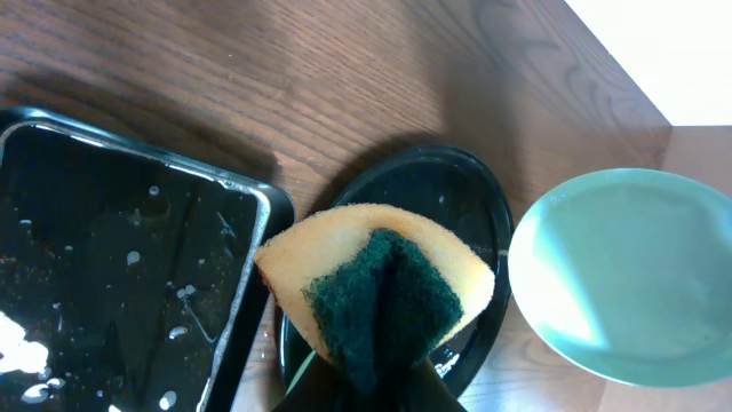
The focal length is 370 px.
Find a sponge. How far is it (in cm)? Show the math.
Position in the image: (380, 282)
Edge pixels: (322, 211), (432, 347)
Size in pixels = √((432 - 322)² + (347 - 211)²) = 175 px
Actual size ≈ 3.7 cm
Distance from the camera = focal length × actual size / size in pixels = 370 × 3.7 / 175 = 7.8 cm
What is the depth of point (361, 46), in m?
0.356
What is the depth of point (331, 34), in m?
0.335
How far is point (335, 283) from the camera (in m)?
0.072
